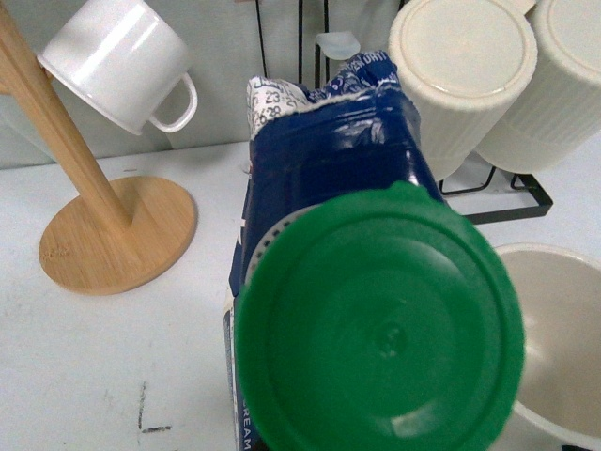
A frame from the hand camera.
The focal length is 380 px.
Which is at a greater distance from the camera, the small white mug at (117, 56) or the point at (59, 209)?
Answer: The point at (59, 209).
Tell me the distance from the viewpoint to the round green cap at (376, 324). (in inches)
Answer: 2.3 inches.
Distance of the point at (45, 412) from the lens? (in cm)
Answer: 23.2 centimetres.
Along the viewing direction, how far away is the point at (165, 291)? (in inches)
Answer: 11.4 inches.
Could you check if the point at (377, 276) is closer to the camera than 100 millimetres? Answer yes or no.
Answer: Yes.
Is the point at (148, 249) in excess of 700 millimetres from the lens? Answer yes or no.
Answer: No.
